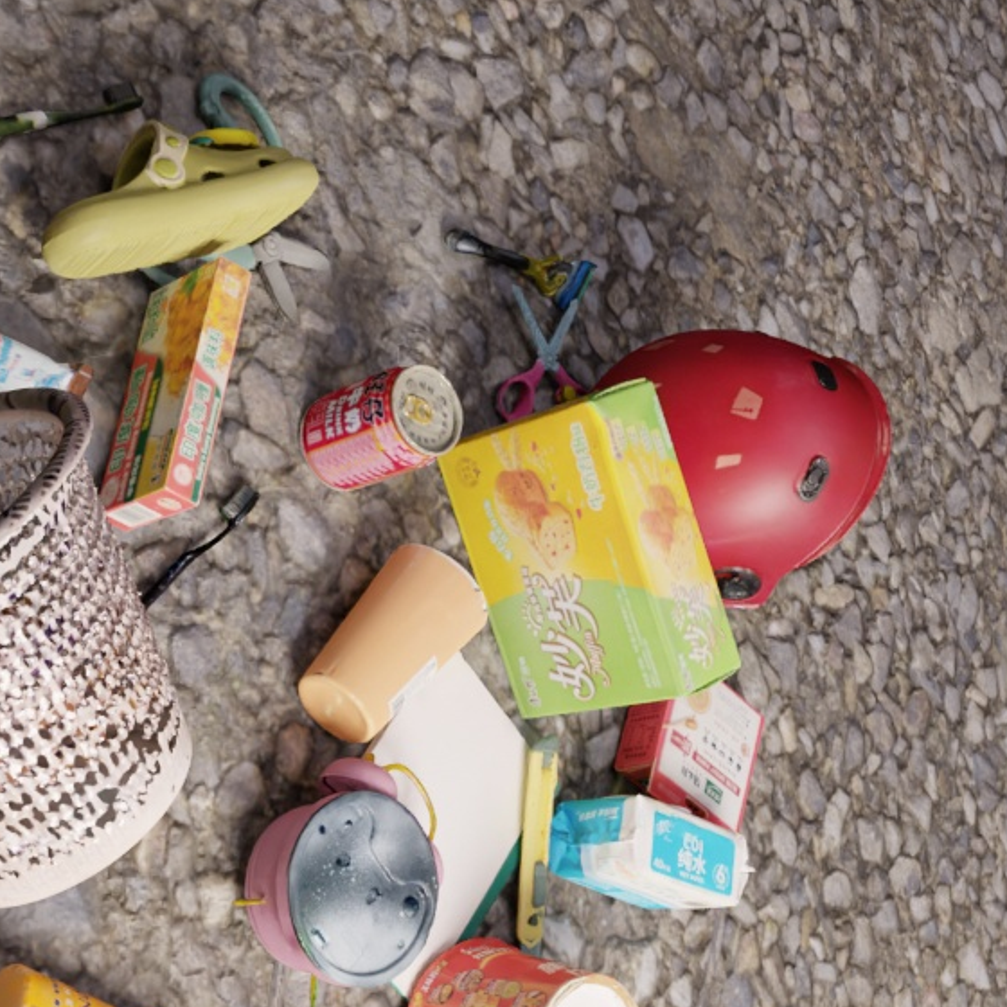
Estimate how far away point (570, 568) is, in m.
1.107
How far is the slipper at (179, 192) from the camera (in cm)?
97.6
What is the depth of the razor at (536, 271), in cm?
124.3
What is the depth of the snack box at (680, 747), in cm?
127.3
